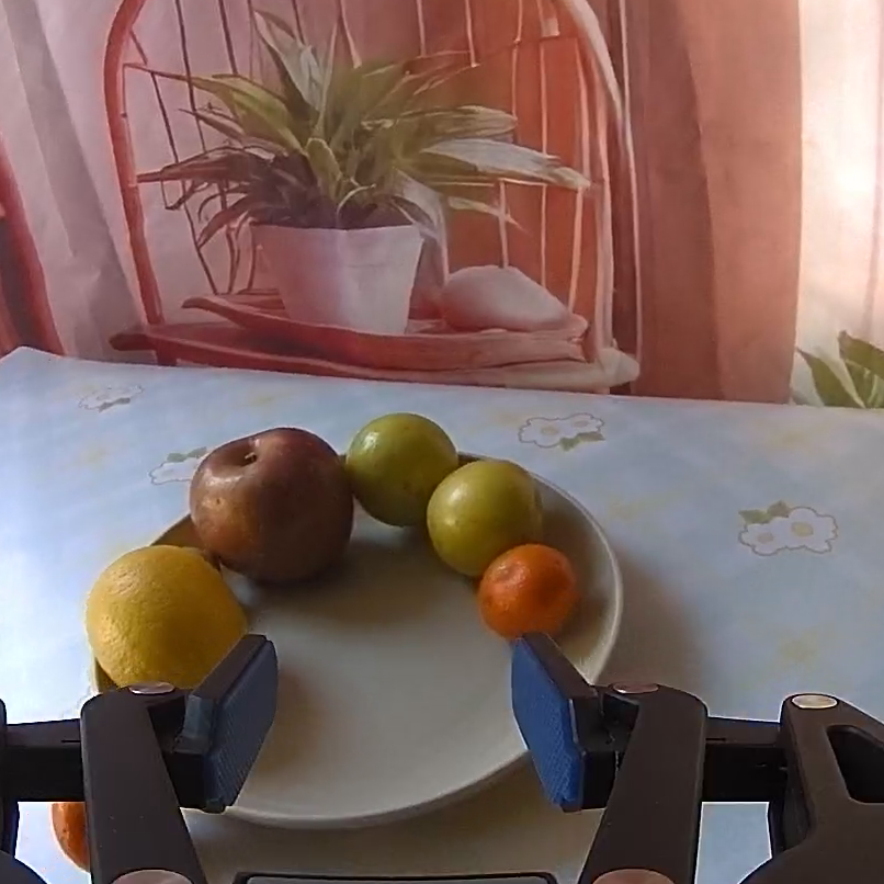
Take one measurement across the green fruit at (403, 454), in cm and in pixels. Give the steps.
Actual span ≈ 4.5 cm
Opposite edges: (369, 512), (425, 418)
Span in the image = sqrt((425 - 369)^2 + (512 - 418)^2) = 109 px
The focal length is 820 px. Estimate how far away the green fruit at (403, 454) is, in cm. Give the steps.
Depth = focal length * actual span / span in the image = 820 * 4.5 / 109 = 33.9 cm
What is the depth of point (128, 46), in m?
0.547
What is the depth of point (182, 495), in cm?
42.1
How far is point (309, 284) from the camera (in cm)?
61.3
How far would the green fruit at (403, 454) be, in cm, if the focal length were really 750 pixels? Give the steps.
Depth = focal length * actual span / span in the image = 750 * 4.5 / 109 = 31.0 cm
